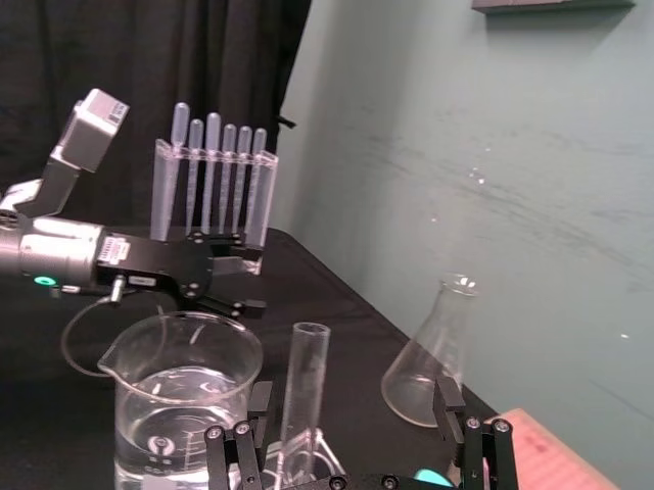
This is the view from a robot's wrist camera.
The estimated depth of pixel <607, 155> from the camera is 58 cm.
Pixel <467, 78> sits 79 cm from the camera.
As the crow flies, pixel <607, 155> to pixel <277, 117> is 86 cm.
